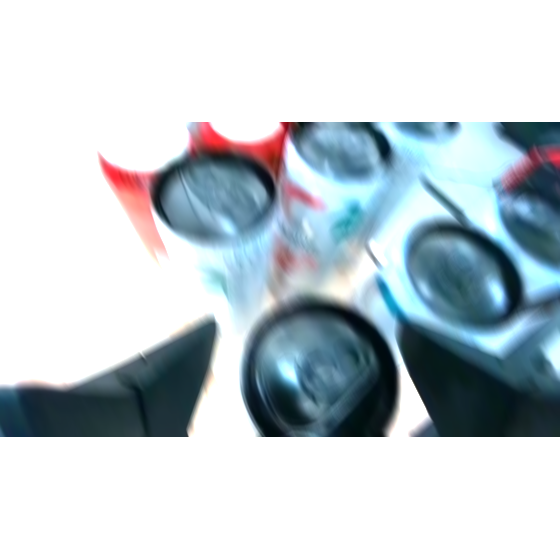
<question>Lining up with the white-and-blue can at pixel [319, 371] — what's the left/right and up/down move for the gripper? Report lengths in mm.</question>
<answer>Right by 6 millimetres / down by 27 millimetres</answer>
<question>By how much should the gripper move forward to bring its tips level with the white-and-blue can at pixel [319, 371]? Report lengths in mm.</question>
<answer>10 millimetres</answer>
